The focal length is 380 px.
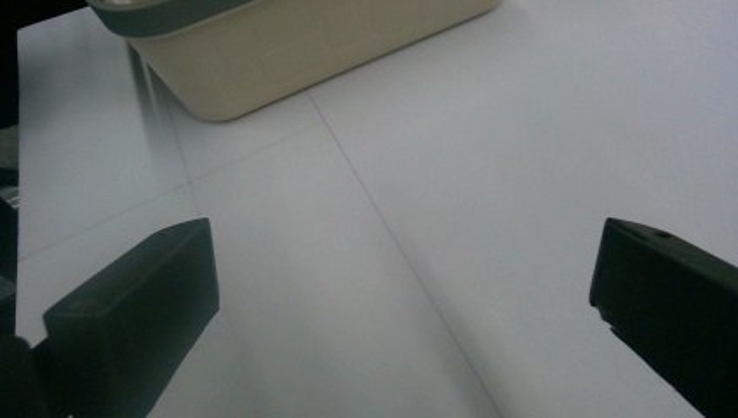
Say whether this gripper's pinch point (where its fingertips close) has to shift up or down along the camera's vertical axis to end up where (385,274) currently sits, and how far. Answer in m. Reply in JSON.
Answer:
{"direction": "down", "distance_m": 0.026}

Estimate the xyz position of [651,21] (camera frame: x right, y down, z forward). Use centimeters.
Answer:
(19.4, -12.8, 25.7)

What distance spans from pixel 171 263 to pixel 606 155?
22.2 cm

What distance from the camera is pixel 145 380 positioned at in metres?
0.064

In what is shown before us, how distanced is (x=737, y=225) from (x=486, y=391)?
0.148 m

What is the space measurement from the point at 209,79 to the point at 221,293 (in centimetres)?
12.2

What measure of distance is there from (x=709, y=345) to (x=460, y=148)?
0.169 metres

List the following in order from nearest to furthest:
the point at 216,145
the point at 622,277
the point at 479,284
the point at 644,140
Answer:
the point at 622,277 < the point at 479,284 < the point at 644,140 < the point at 216,145

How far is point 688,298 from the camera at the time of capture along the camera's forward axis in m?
0.067

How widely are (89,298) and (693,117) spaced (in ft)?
0.940

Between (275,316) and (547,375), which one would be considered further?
(275,316)

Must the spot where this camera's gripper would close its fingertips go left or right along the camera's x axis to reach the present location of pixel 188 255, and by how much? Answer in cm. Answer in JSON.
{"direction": "left", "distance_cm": 4.6}

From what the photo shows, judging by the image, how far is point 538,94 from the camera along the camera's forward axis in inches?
9.31

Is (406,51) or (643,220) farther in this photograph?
(406,51)

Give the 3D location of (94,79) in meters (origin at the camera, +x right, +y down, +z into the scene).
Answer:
(-0.216, -0.102, 0.296)

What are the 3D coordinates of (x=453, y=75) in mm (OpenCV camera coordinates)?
(57, -89, 252)

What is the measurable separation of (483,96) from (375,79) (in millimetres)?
73

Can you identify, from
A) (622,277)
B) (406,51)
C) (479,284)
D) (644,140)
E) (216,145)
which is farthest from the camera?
(406,51)

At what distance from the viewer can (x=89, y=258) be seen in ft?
0.706

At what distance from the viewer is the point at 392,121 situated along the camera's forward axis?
239 millimetres

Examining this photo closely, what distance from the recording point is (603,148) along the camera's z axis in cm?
21.2

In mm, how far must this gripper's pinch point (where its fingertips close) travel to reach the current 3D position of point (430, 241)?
88

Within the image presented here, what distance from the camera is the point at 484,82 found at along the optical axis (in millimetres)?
246

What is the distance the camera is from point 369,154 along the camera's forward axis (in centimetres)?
22.8

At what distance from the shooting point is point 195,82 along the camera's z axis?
0.716 ft

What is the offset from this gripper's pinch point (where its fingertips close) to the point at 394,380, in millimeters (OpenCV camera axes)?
(3, 69, 53)

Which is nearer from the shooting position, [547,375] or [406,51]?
[547,375]
